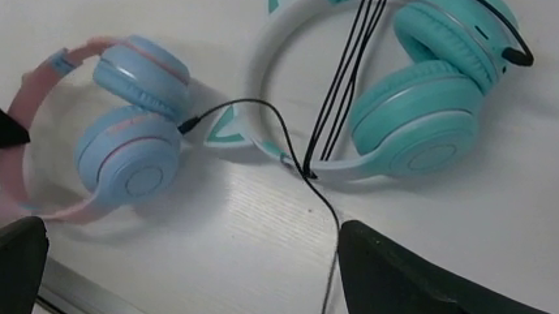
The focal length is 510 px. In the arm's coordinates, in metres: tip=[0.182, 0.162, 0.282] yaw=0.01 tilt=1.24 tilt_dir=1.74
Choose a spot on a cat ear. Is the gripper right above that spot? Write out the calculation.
Cat ear: pixel (226, 134)
Going straight down, the gripper lands at: (357, 298)
Error right in the picture ≈ -0.092 m
Error up in the picture ≈ 0.135 m
Picture right, in the arm's axes = (cos(yaw), sin(yaw)) = (cos(0.01), sin(0.01)) = (1.000, 0.010)
Picture up, in the arm's axes = (-sin(yaw), cos(yaw)) = (-0.010, 1.000)
Move = error right × picture right + error up × picture up = -0.092 × (1.000, 0.010) + 0.135 × (-0.010, 1.000) = (-0.093, 0.134) m
Goal = tip + move = (0.182, 0.162) + (-0.093, 0.134) = (0.089, 0.296) m
Length of the move = √((-0.093)² + 0.134²) = 0.163 m
Lined up (within 0.02 m)? 0.163 ≥ 0.02, so no
